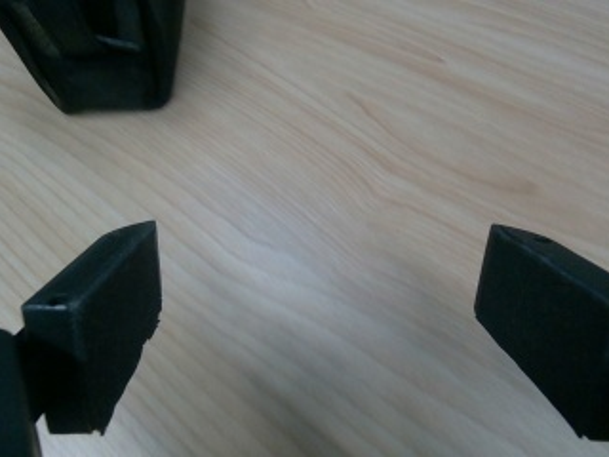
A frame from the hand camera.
Question: farther from camera: the surface at (252, 275) or the surface at (455, 115)?
Answer: surface at (455, 115)

Question: farther from camera: the surface at (282, 258) or the surface at (80, 416)?
Answer: surface at (282, 258)

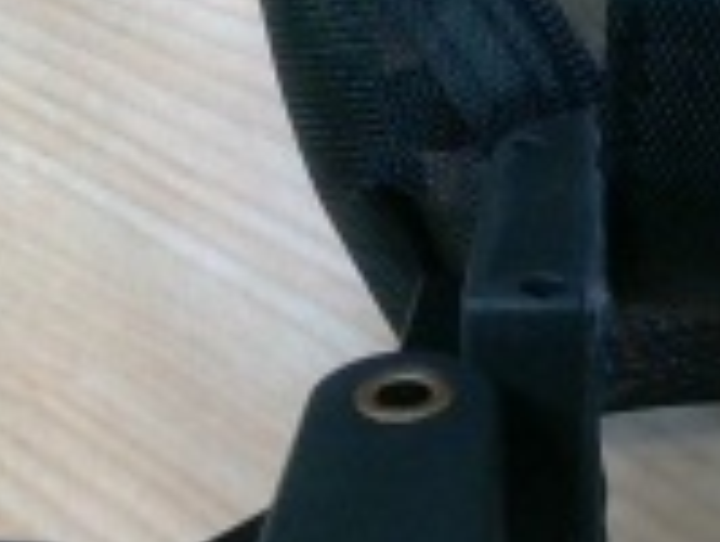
Question: farther from camera: the surface at (208, 29) or the surface at (414, 452)?
Answer: surface at (208, 29)

Question: farther from camera: the surface at (24, 311) or the surface at (489, 235)?
Answer: surface at (24, 311)

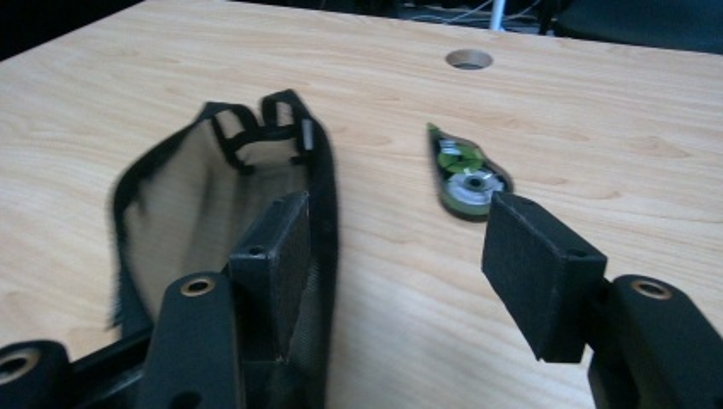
Question: farther from camera: the surface at (283, 169) or the surface at (549, 348)?
Answer: surface at (283, 169)

Question: farther from camera: the surface at (589, 328) or the surface at (65, 41)?
Answer: surface at (65, 41)

